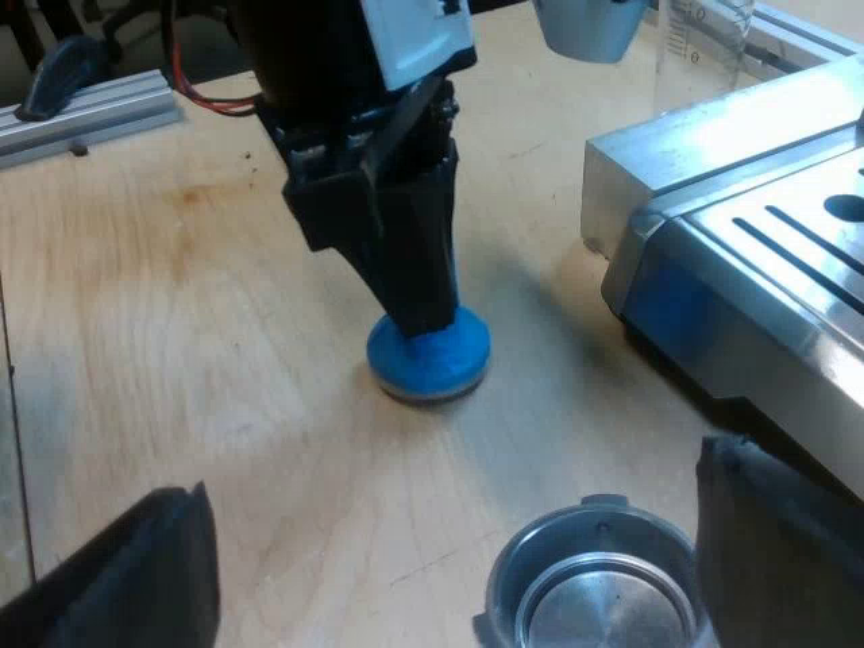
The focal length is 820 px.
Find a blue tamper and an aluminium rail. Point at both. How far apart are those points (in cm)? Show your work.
Blue tamper: at (428, 354), depth ~ 31.9 cm
Aluminium rail: at (93, 103), depth ~ 50.8 cm
Offset in the image plane ~ 25.6 cm
Depth offset = 50.8 - 31.9 = 18.9 cm
Straight-line distance = sqrt(offset in the image plane**2 + depth offset**2) = sqrt(25.6**2 + 18.9**2) = 31.8 cm
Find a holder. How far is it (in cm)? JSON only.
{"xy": [593, 600], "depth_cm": 23.9}
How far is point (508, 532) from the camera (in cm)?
28.0
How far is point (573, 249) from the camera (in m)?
0.399
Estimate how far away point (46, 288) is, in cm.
40.2
